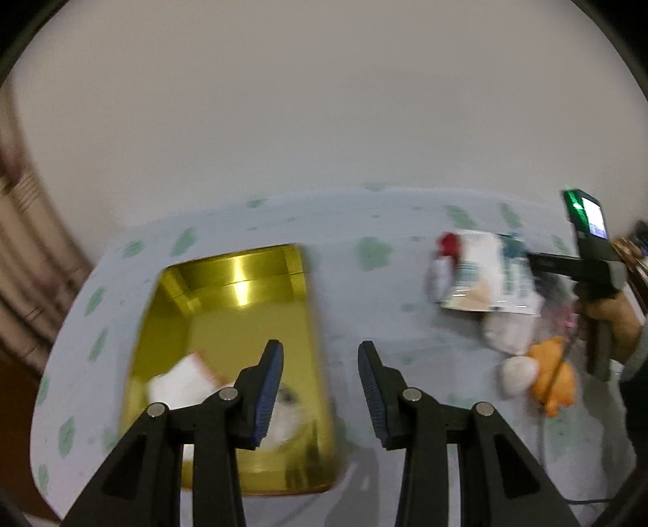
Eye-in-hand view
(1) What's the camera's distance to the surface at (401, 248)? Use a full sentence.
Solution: The distance between the lens and the surface at (401, 248) is 31.4 cm.
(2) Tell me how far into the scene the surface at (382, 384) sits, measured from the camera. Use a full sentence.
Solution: The z-distance from the camera to the surface at (382, 384) is 8.3 cm.
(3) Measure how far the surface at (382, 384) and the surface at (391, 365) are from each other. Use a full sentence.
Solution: The distance from the surface at (382, 384) to the surface at (391, 365) is 14.4 cm.
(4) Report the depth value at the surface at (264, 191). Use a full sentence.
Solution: From the viewpoint of this photo, the surface at (264, 191) is 42.1 cm away.
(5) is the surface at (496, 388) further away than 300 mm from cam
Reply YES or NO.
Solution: NO
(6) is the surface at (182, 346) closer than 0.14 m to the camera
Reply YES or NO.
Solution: NO
